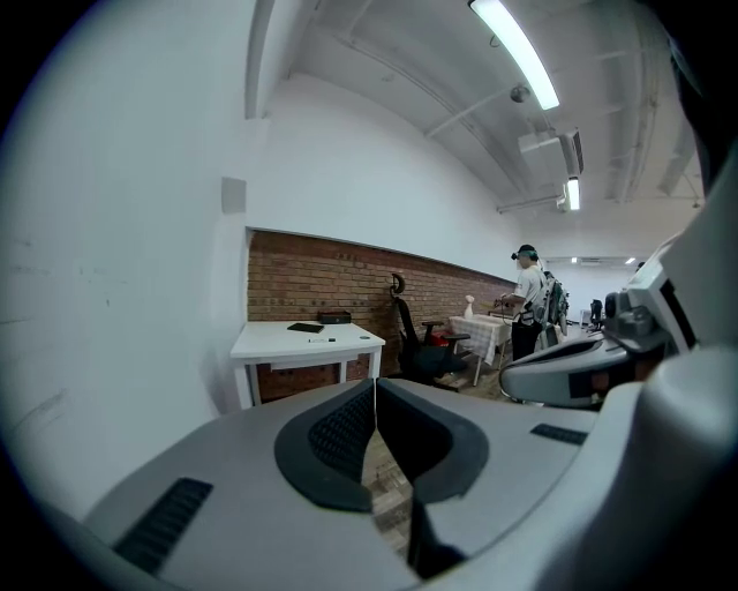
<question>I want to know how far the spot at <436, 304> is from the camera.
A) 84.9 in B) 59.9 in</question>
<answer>A) 84.9 in</answer>
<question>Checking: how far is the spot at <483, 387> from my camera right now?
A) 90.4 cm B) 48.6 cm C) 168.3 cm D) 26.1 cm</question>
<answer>C) 168.3 cm</answer>
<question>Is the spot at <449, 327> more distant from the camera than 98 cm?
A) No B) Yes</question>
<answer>B) Yes</answer>
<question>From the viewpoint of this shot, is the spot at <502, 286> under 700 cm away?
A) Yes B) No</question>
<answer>A) Yes</answer>
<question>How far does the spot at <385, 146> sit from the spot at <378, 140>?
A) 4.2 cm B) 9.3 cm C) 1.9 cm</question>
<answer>B) 9.3 cm</answer>
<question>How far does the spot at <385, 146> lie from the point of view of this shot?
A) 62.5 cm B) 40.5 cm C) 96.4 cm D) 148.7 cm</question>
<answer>D) 148.7 cm</answer>
